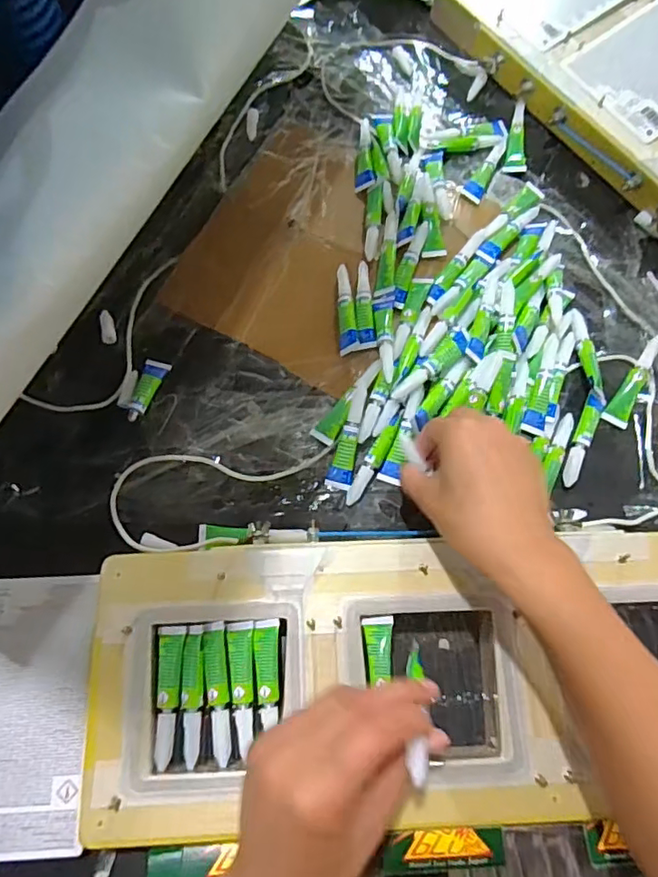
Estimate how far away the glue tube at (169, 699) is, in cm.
34.7
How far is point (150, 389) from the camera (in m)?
0.433
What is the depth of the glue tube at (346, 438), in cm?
42.3
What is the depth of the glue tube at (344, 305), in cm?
45.4
